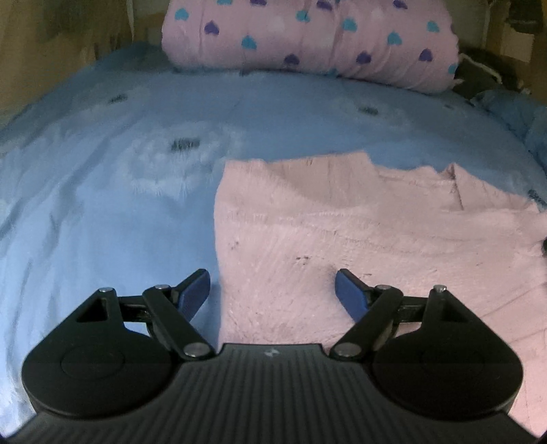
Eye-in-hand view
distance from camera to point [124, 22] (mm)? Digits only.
896
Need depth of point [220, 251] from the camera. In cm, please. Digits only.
16.8
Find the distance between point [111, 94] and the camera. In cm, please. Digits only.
56.5
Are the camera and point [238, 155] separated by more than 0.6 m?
no
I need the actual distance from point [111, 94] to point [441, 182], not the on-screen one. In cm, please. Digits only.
79.5
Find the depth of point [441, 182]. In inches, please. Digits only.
10.8
